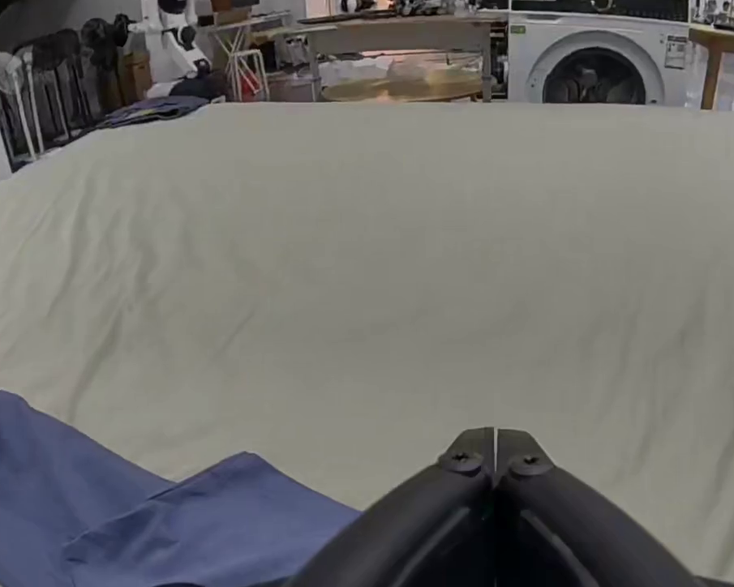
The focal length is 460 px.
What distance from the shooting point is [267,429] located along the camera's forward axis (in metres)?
0.308

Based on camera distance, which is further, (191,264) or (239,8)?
(239,8)

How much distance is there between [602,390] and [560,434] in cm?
4.8

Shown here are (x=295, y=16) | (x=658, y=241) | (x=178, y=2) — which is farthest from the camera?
(x=295, y=16)

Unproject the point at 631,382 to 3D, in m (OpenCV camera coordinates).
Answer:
(0.177, 0.066, 0.277)

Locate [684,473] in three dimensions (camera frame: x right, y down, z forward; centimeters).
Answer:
(17.6, 11.4, 21.3)

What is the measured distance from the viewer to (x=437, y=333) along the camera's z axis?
0.355 m

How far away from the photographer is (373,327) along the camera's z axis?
1.226 feet

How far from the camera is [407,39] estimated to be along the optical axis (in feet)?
4.941

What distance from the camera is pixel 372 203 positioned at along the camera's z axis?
55.3 centimetres

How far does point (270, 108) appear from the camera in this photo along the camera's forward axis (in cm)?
108.5

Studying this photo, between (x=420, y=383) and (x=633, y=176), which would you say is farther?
(x=633, y=176)

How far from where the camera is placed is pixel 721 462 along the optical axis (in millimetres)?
209

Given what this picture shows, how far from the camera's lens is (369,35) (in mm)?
1539

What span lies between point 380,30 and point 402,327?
1500 millimetres

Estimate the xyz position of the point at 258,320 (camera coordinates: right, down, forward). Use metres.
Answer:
(-0.095, 0.025, 0.401)

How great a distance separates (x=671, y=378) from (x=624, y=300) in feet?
0.304

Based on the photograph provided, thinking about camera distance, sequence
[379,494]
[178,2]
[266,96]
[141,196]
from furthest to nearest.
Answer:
[266,96]
[178,2]
[141,196]
[379,494]

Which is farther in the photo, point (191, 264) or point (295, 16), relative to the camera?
point (295, 16)

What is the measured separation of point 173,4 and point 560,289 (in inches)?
161.34

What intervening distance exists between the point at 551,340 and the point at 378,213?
0.272 m

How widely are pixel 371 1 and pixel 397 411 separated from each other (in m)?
3.861

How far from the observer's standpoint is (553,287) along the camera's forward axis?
37.5 centimetres
